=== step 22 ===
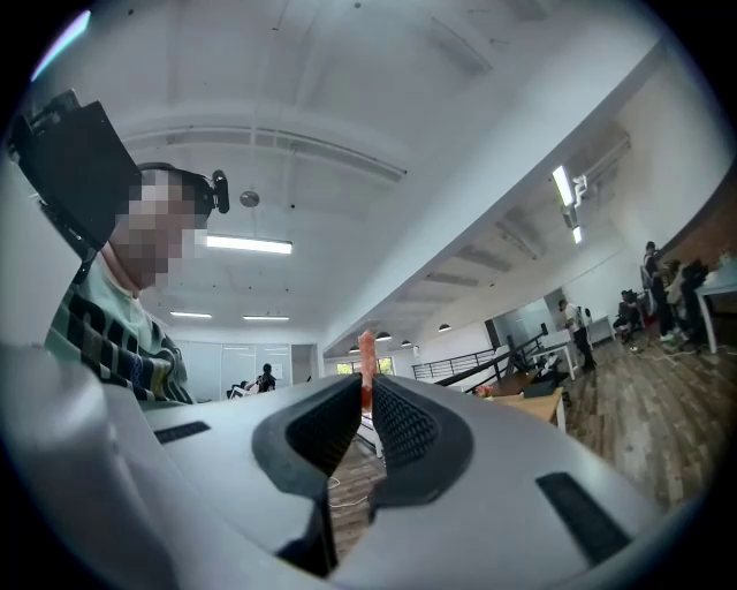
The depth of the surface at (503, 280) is 5.9 m.
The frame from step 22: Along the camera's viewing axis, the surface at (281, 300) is 5.3 m out.
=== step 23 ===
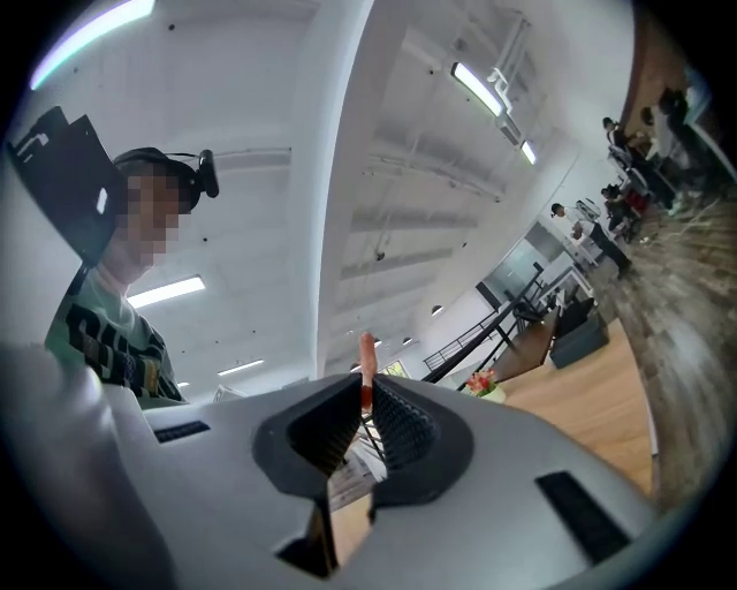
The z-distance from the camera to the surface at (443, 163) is 2.6 m.
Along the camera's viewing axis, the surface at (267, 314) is 3.9 m out.
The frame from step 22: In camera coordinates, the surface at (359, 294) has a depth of 3.2 m.
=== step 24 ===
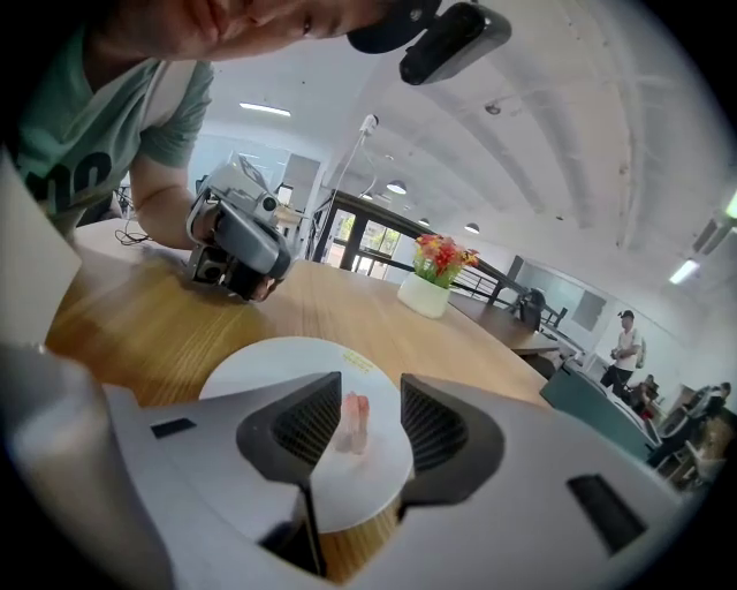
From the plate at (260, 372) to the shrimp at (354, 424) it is 0.1 m.
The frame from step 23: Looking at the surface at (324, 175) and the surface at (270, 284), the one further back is the surface at (270, 284).
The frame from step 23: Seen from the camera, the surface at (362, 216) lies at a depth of 3.0 m.
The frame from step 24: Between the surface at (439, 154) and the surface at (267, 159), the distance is 4.6 m.
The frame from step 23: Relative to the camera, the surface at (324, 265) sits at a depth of 1.4 m.
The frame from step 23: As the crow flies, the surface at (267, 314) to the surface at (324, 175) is 3.9 m.
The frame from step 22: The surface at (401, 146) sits 1.7 m from the camera.
